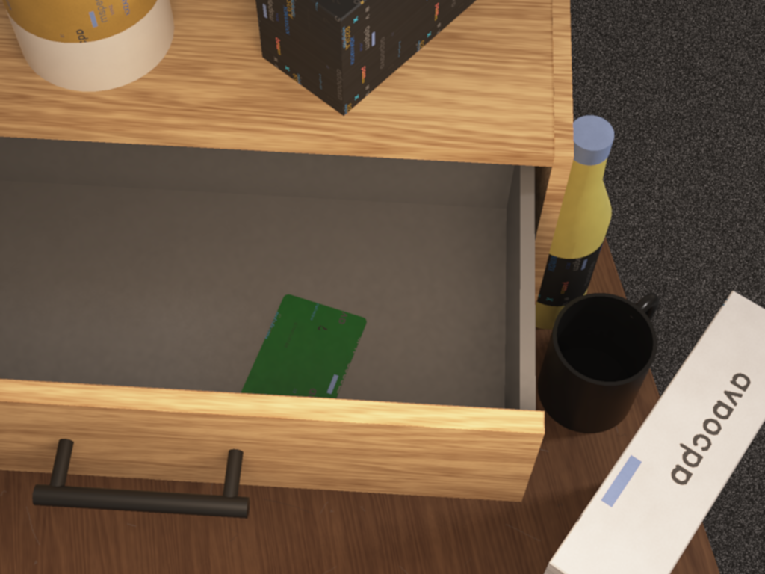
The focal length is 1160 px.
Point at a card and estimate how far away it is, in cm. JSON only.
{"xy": [305, 350], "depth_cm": 69.5}
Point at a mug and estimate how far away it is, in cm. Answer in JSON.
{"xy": [598, 353], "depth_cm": 96.2}
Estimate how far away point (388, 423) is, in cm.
56.7
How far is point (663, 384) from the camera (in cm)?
168.1
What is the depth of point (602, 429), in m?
0.93
